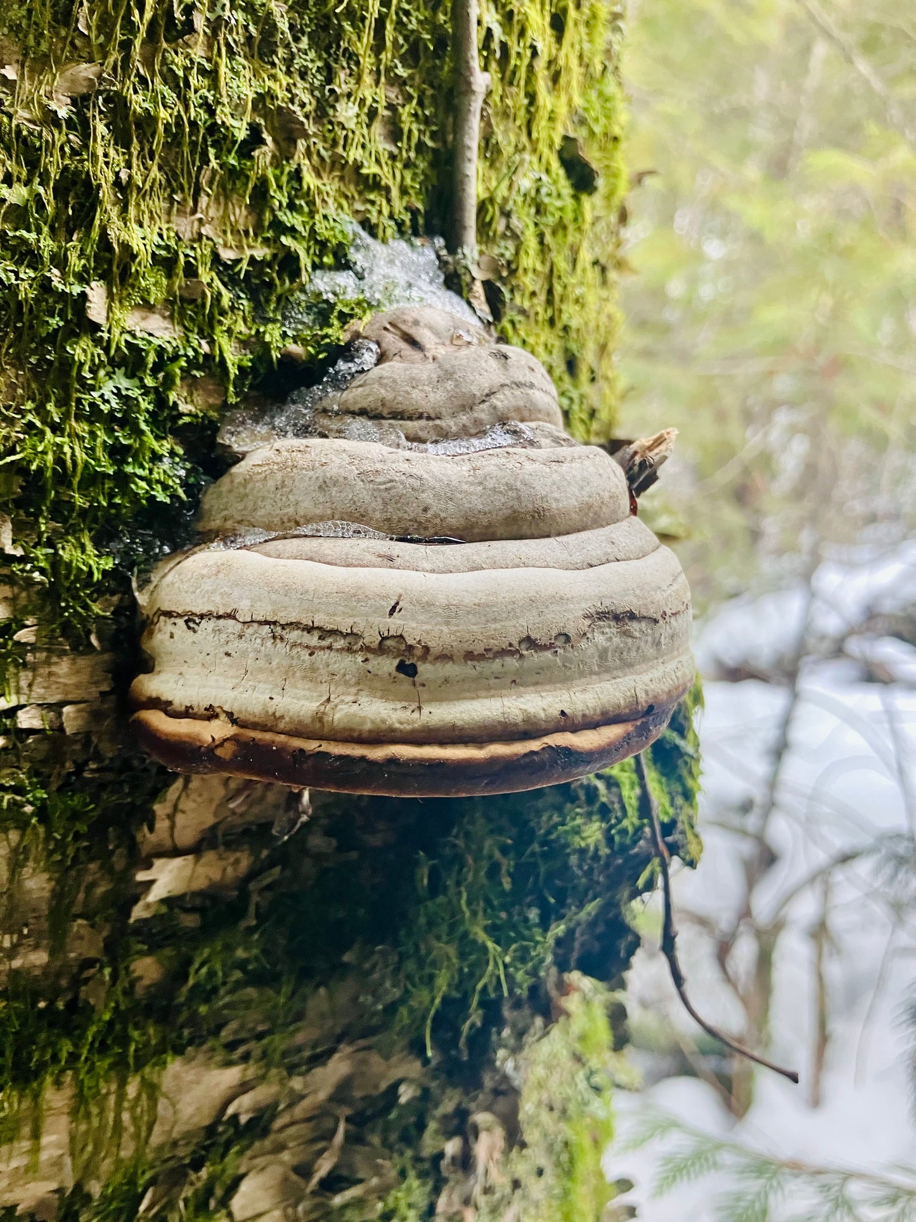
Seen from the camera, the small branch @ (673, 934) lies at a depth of twelve inches.
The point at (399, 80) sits ten inches from the camera.
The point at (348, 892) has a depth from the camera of ten inches.
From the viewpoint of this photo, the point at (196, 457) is nine inches away.
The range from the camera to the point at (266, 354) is nine inches.
